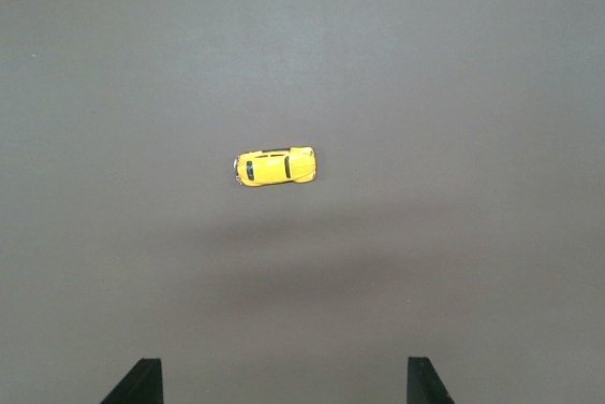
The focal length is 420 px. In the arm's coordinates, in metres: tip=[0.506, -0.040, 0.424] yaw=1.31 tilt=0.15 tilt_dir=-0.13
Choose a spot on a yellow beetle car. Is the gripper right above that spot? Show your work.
Yellow beetle car: pixel (283, 164)
Where the gripper would land: (298, 179)
Gap right in the picture ≈ -0.019 m
Gap up in the picture ≈ 0.023 m
Picture right, in the arm's axes = (cos(yaw), sin(yaw)) = (cos(1.31), sin(1.31)) = (0.258, 0.966)
Picture up, in the arm's axes = (-sin(yaw), cos(yaw)) = (-0.966, 0.258)
Move = gap right × picture right + gap up × picture up = -0.019 × (0.258, 0.966) + 0.023 × (-0.966, 0.258) = (-0.027, -0.012) m
New position = tip + move = (0.506, -0.040) + (-0.027, -0.012) = (0.479, -0.052) m
Distance to move = √((-0.027)² + (-0.012)²) = 0.030 m
Lined up (within 0.02 m)? 0.030 ≥ 0.02, so no
